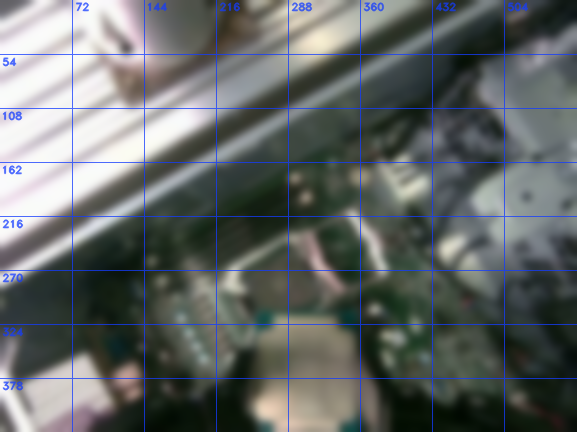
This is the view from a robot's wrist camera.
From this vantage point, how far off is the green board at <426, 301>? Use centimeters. 33.5 cm
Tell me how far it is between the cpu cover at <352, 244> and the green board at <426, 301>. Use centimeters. 8.5 cm
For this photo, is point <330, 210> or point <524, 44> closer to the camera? Point <524, 44>
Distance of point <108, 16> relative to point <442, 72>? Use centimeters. 29.7 cm
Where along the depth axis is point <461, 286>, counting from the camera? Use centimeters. 32.7 cm
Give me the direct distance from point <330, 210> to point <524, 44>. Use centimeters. 19.2 cm
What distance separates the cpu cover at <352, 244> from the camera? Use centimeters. 34.0 cm
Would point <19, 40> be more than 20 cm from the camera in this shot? Yes
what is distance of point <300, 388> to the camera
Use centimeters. 15.2 cm
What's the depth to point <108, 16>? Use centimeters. 31.0 cm
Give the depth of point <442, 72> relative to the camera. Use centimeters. 33.6 cm
